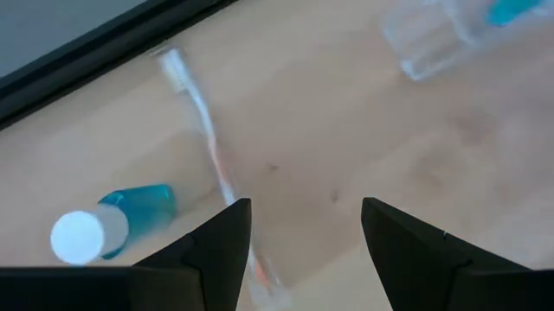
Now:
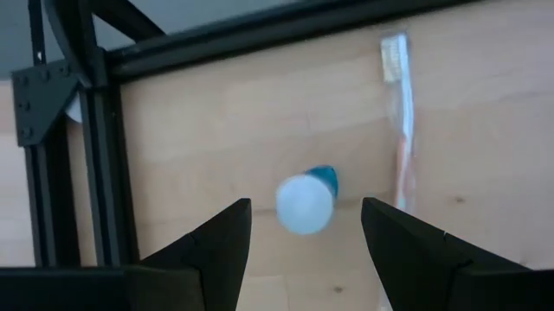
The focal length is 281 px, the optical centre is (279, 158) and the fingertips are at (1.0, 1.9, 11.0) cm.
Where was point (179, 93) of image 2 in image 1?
out of view
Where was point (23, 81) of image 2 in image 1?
out of view
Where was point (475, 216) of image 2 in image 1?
[289, 175]
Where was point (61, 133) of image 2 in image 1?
out of view
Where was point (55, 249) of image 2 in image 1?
out of view
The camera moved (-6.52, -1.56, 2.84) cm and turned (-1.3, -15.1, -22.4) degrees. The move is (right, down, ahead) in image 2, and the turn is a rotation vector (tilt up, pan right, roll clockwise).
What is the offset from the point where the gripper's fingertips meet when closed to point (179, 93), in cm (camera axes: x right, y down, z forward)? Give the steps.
Same point in image 1: out of view, so can't triangulate
Depth by eye ≈ 20.5 cm
Right of the camera = (x − centre x) × depth / focal length = (179 − 279) × 20.5 / 281 = -7.3 cm
Down from the camera = (y − centre y) × depth / focal length = (93 − 158) × 20.5 / 281 = -4.7 cm
Offset = (right, down, depth) − fingertips = (-7.3, -4.7, 20.5) − (1.0, 1.9, 11.0) = (-8.3, -6.6, 9.5) cm
Would closing now pinch that exact spot? no
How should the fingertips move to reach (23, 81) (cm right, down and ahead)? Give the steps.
Same point in image 1: out of view, so can't triangulate
Depth by eye ≈ 20.1 cm
Right of the camera ≈ -18.5 cm
Down from the camera ≈ -5.6 cm
Offset = (right, down, depth) − fingertips = (-18.5, -5.6, 20.1) − (1.0, 1.9, 11.0) = (-19.5, -7.5, 9.1) cm
Would closing now pinch that exact spot? no
